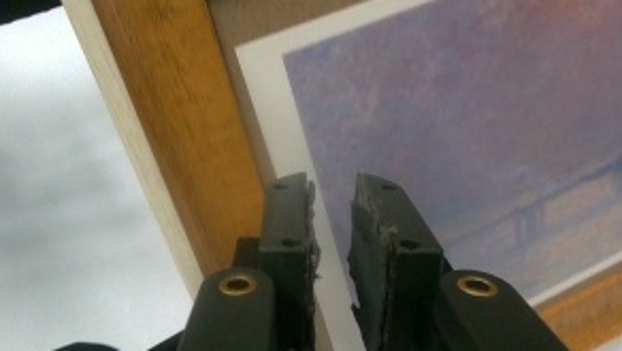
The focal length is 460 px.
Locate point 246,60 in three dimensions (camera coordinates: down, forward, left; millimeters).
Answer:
(-23, 92, 13)

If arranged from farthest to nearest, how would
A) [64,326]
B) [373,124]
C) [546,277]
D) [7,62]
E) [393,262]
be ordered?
1. [7,62]
2. [64,326]
3. [546,277]
4. [373,124]
5. [393,262]

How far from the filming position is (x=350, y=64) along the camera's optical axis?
101 mm

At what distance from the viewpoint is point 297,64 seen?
0.096 meters

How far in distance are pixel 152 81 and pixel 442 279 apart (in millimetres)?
60

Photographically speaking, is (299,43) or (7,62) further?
(7,62)

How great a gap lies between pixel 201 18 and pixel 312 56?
0.079 feet

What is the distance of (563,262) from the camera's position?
0.180m

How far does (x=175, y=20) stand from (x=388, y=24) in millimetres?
46

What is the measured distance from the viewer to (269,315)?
6.4 cm

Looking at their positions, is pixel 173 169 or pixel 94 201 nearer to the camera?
pixel 173 169

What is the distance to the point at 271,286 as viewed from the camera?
0.071 metres

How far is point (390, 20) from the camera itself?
4.02 inches

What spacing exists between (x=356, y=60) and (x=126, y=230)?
0.661 feet

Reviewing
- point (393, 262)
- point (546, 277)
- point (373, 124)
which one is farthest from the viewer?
point (546, 277)

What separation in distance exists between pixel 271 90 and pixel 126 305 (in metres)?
0.177

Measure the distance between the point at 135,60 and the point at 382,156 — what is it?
6.3cm

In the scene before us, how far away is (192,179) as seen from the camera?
89mm

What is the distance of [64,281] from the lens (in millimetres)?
236

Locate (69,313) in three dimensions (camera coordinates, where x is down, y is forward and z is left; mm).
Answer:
(70, 223, 122)

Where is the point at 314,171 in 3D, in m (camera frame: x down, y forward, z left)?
(-0.001, 0.108, -0.001)

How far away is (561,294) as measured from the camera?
7.31 inches
